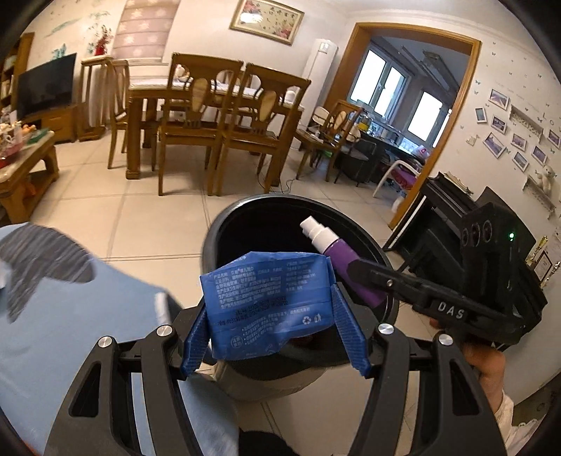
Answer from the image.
**Depth estimate for the purple spray bottle at (342, 261), please.
(a) 45.4 centimeters
(b) 11.3 centimeters
(c) 22.7 centimeters**
(c)

**Depth estimate for the blue wipes packet at (268, 303), please.
(a) 10.3 centimeters
(b) 6.7 centimeters**
(a)

**Depth estimate for the dining chairs at (224, 133), please.
(a) 503.0 centimeters
(b) 136.8 centimeters
(c) 964.6 centimeters
(d) 262.3 centimeters**
(b)

**Depth estimate for the dark trash bin at (387, 310), please.
(a) 13.0 centimeters
(b) 24.2 centimeters**
(b)

